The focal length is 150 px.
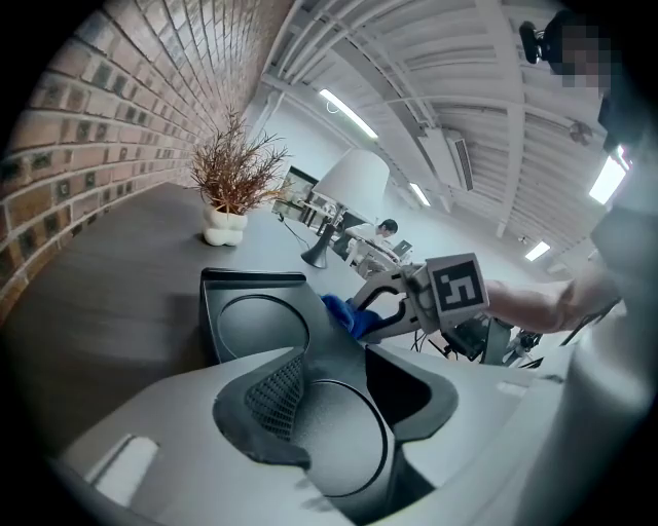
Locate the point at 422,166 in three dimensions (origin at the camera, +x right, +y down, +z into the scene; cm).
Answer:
(189.0, -208.2, 272.1)

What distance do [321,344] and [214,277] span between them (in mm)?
126

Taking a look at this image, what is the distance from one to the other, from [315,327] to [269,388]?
0.097 metres

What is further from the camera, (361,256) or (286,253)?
(361,256)

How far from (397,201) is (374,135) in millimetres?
2542

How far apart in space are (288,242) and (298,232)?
195mm

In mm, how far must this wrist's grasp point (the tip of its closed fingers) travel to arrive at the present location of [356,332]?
106

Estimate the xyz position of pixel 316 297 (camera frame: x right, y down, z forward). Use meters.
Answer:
(-0.023, 0.044, 0.203)

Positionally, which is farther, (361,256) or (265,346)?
(361,256)

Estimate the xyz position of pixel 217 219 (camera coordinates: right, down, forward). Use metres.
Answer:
(-0.236, -0.092, 0.268)

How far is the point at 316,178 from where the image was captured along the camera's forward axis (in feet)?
10.387

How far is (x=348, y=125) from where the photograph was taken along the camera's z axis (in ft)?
8.049

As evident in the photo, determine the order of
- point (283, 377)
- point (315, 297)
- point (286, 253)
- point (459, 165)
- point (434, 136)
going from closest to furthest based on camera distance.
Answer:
point (283, 377) → point (315, 297) → point (286, 253) → point (434, 136) → point (459, 165)

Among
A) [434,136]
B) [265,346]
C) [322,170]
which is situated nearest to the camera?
[265,346]

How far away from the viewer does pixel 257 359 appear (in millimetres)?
78

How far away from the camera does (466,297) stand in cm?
14.3

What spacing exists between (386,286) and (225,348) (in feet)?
0.677

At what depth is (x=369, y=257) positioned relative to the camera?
1.782 meters

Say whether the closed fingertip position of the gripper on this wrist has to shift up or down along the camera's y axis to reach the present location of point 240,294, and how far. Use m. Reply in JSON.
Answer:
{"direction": "up", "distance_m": 0.023}

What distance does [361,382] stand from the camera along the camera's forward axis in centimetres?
12.7

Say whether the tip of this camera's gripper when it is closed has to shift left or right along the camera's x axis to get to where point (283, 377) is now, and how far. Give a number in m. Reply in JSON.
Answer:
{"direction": "left", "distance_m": 0.035}

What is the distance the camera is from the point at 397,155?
9.509 feet

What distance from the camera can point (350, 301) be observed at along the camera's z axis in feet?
0.777

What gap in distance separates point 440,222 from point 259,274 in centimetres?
492.3

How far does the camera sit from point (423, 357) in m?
0.069

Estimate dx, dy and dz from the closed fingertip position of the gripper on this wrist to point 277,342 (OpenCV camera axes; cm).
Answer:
(-6.0, 1.9, 2.0)

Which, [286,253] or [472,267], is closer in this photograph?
[472,267]
